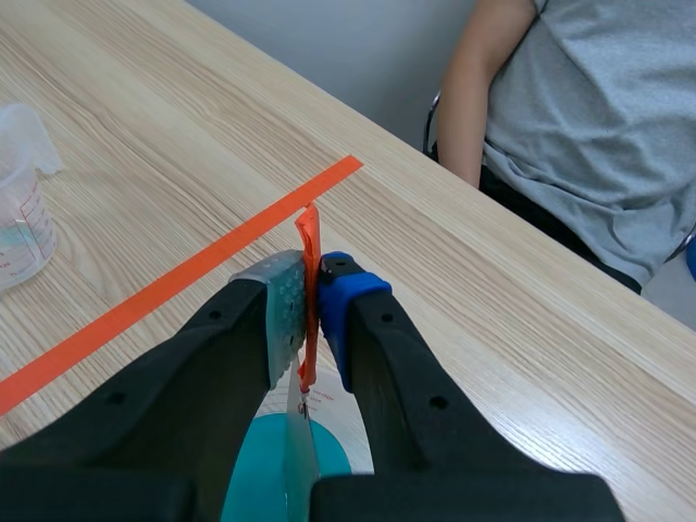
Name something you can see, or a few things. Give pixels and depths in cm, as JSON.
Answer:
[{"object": "orange tag", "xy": [310, 234], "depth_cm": 12.0}]

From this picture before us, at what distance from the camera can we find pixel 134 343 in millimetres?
286

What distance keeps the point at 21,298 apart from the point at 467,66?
2.142 ft

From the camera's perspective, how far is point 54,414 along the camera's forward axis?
25.3 cm

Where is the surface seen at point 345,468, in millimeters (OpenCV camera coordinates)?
(-5, 116, 235)

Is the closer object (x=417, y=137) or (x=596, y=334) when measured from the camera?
(x=596, y=334)

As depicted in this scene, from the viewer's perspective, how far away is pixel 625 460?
0.959 ft

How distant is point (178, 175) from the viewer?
0.383 m

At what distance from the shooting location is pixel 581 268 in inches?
15.51

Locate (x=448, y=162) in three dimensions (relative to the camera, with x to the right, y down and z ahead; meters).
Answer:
(0.145, -0.148, 0.656)

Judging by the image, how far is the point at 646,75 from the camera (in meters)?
0.560

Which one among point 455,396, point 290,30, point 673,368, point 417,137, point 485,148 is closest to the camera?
point 455,396

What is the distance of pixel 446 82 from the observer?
69.0cm

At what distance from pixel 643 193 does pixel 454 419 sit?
0.682 metres

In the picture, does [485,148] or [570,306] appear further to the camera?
[485,148]

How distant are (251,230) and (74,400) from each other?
0.173 meters

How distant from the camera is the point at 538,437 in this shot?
0.960ft

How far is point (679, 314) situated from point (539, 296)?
1.403 meters
